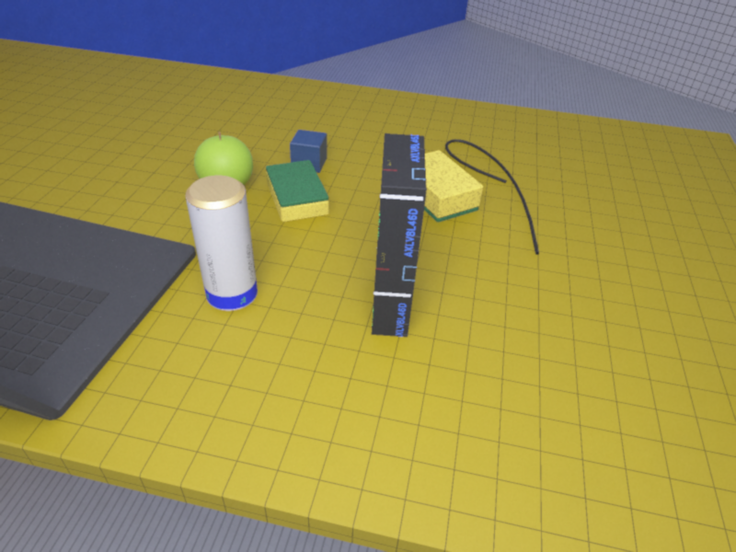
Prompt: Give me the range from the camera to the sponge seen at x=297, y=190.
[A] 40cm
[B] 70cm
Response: [B]

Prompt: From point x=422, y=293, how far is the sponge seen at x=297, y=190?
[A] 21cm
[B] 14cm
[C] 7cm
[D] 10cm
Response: [A]

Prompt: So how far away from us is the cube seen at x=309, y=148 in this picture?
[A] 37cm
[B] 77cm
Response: [B]

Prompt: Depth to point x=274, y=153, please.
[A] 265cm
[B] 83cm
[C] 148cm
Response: [B]

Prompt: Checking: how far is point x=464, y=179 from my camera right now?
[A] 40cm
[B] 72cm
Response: [B]

